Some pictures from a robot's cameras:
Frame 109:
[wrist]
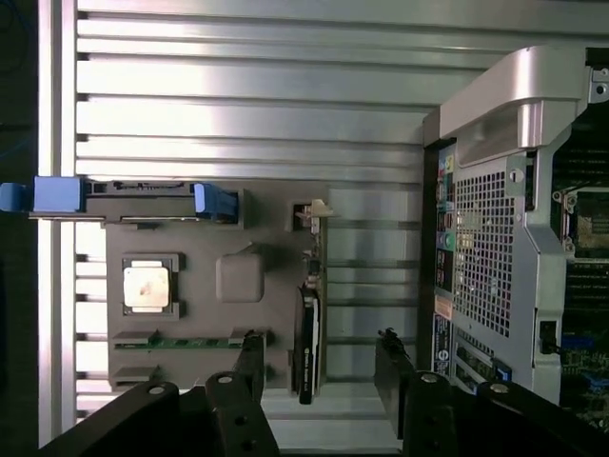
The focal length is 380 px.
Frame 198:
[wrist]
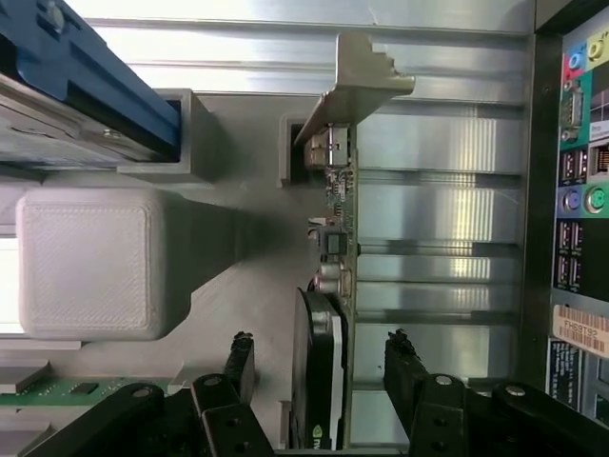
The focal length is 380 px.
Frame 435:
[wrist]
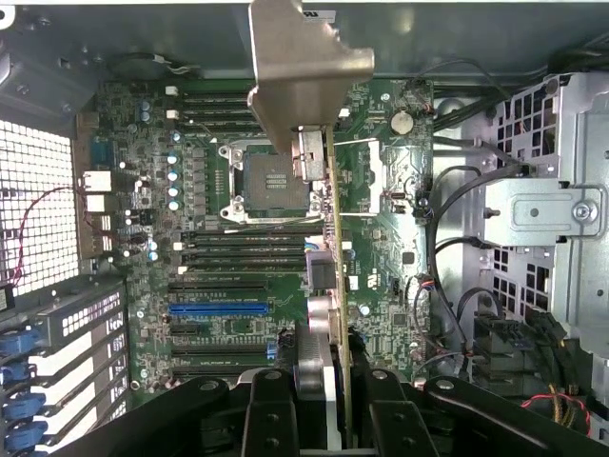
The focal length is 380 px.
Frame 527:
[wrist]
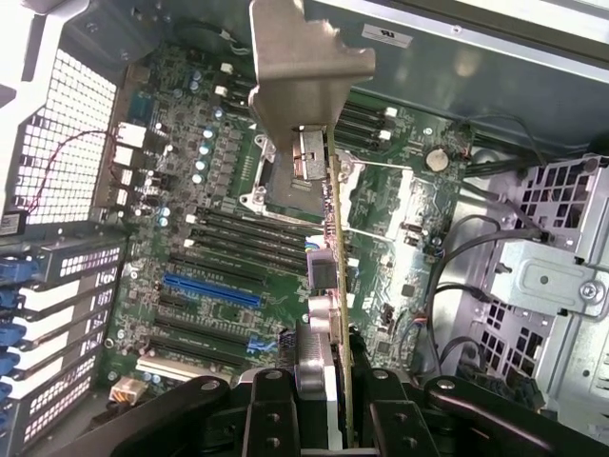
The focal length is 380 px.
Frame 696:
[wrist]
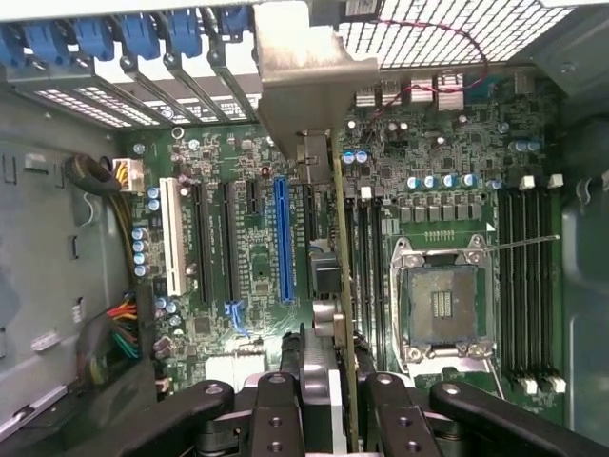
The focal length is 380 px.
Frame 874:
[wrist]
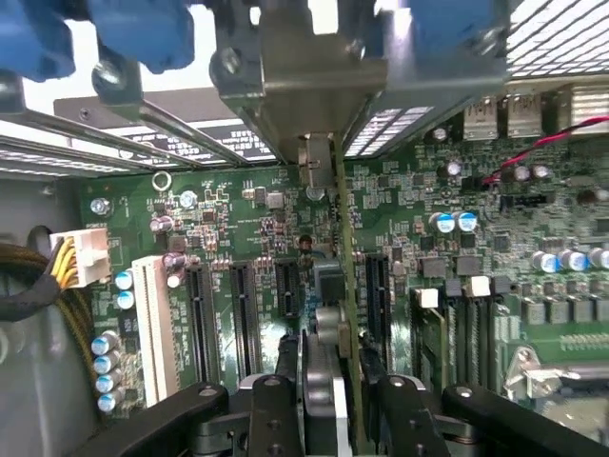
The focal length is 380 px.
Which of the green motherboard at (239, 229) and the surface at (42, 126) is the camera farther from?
The green motherboard at (239, 229).
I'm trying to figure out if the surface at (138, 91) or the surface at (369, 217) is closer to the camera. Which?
The surface at (138, 91).
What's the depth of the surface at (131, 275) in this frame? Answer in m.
0.169 meters.
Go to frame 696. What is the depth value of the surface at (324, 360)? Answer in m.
0.120 meters.
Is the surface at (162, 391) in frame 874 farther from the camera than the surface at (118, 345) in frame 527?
No.
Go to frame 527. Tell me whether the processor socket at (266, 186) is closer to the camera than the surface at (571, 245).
No.
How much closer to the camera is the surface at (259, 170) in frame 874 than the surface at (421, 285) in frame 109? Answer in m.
0.199 meters.
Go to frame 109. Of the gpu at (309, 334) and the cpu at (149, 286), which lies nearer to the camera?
The gpu.
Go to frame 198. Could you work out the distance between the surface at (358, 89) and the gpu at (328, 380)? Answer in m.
0.097 meters.
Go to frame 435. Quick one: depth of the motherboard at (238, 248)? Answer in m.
0.343 meters.
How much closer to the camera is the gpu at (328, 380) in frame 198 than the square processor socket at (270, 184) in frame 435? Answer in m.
0.205 meters.
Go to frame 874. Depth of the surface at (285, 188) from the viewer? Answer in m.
0.170 meters.
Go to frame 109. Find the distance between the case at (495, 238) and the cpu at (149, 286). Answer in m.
0.298 meters.
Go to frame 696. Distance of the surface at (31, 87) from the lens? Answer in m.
0.179 meters.
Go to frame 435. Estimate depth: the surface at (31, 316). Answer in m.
0.239 meters.
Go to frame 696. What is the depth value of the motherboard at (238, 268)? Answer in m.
0.281 meters.
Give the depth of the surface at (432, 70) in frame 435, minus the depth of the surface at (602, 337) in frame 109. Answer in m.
-0.053 meters.
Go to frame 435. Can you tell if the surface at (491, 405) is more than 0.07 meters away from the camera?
Yes.
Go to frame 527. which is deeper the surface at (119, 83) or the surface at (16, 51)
The surface at (119, 83).
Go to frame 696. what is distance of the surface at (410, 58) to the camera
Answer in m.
0.222 meters.
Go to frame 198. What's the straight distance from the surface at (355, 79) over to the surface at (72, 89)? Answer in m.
0.070 meters.
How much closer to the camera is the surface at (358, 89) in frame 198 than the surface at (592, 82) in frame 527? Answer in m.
0.120 meters.
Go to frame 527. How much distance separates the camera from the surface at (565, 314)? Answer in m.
0.273 meters.
